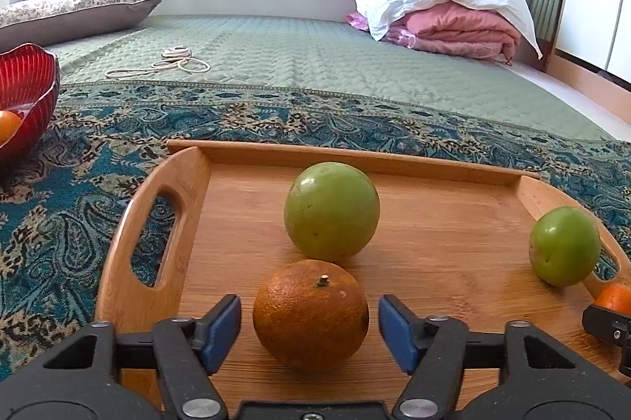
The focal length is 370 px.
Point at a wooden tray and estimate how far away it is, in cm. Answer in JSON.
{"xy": [438, 246], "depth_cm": 25.9}
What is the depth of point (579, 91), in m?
1.188
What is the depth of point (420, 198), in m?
0.310
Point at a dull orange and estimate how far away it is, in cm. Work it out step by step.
Position in the image: (310, 321)
Endpoints: (252, 309), (369, 322)
Span in pixels = sqrt((369 - 252)^2 + (322 - 309)^2) = 118 px
True span: about 5.1 cm
Depth = focal length * true span / span in pixels = 370 * 5.1 / 118 = 16.0 cm
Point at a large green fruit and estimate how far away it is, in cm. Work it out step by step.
Position in the image: (331, 210)
Endpoints: (285, 202), (378, 221)
Span in pixels = sqrt((378 - 285)^2 + (221 - 202)^2) = 95 px
True span: about 5.6 cm
Depth = focal length * true span / span in pixels = 370 * 5.6 / 95 = 21.8 cm
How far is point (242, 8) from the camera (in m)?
1.389
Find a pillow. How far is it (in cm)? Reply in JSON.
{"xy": [61, 15], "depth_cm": 84.3}
